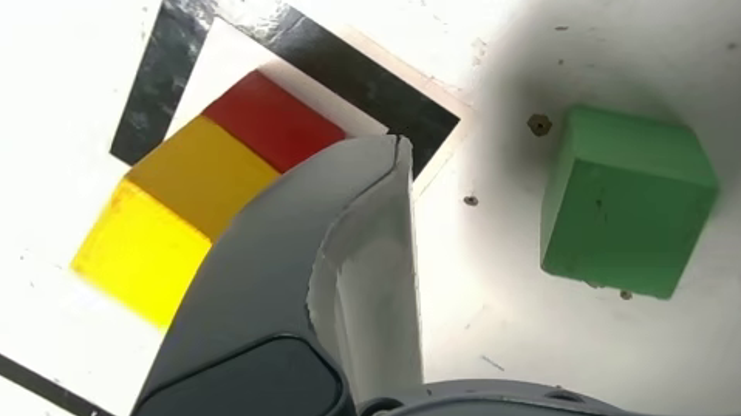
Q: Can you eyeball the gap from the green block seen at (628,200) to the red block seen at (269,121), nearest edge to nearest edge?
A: 0.070 m
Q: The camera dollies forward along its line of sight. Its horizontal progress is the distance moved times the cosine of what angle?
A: 55 degrees
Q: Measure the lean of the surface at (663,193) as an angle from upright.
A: 87 degrees
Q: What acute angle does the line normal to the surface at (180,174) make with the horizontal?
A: 1 degree
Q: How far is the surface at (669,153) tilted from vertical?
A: 0 degrees
